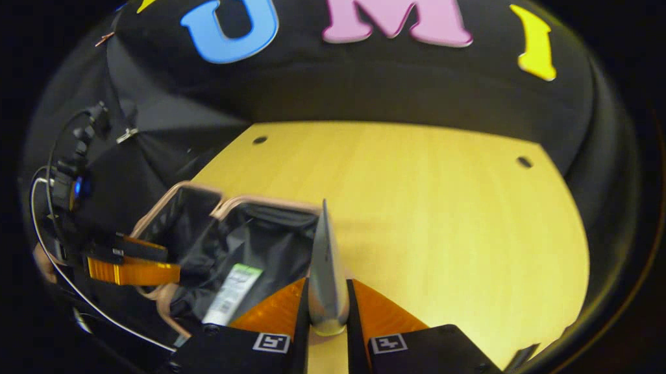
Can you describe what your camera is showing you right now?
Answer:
I see a pale yellow wooden tabletop with a black-lined container on its left, colourful letters on a black backdrop behind it, orange-tipped gripper fingers in front holding a pointed silvery object, and another orange-tipped gripper at the left.
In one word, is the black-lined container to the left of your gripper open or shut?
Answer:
Open
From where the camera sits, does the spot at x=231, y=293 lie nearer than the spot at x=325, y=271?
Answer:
no
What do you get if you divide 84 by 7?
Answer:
Dividing 84 by 7 gives 12.
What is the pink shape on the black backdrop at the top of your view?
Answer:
It is a large letter M.
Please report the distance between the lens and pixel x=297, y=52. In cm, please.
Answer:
around 43.1 centimeters
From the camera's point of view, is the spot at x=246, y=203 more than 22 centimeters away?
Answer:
yes
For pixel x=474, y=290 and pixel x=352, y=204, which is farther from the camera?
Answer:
pixel x=352, y=204
